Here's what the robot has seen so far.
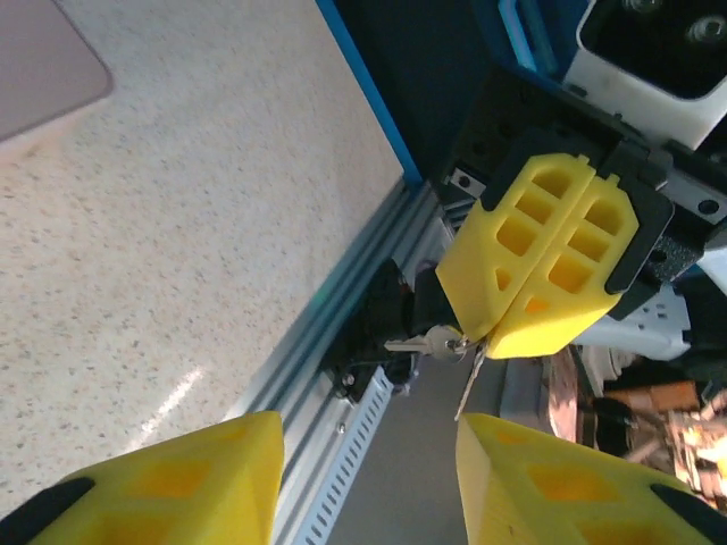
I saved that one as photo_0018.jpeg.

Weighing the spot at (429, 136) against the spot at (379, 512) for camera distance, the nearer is the spot at (379, 512).
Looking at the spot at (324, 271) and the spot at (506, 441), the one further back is the spot at (324, 271).
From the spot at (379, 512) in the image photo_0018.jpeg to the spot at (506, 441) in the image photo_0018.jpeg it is 0.493 m.
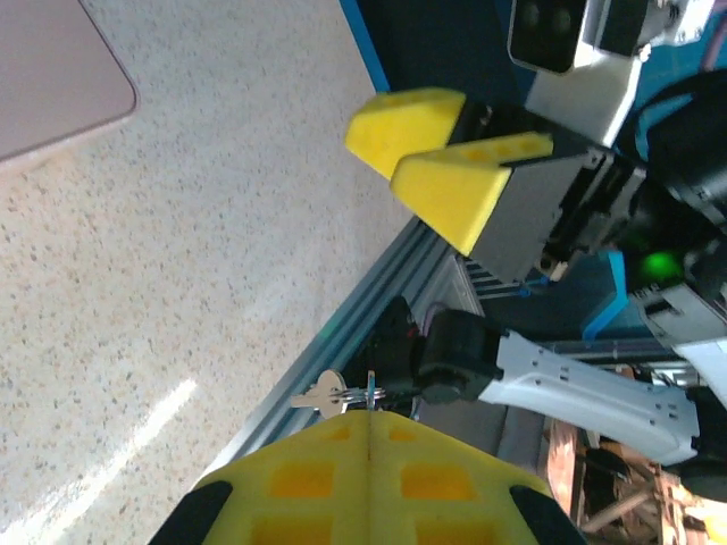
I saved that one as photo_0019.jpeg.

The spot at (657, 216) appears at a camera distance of 0.236 m.
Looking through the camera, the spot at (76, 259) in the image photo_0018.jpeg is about 0.306 m away.
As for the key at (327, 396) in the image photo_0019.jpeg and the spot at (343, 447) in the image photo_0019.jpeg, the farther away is the key at (327, 396) in the image photo_0019.jpeg.
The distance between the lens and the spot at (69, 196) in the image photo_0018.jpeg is 0.309 m.
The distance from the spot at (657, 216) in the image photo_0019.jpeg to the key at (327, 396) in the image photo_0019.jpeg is 0.325 m.
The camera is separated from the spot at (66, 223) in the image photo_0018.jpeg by 0.305 m.
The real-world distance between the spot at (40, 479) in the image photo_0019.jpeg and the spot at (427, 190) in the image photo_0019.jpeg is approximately 0.276 m.
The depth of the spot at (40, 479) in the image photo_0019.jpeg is 0.254 m.
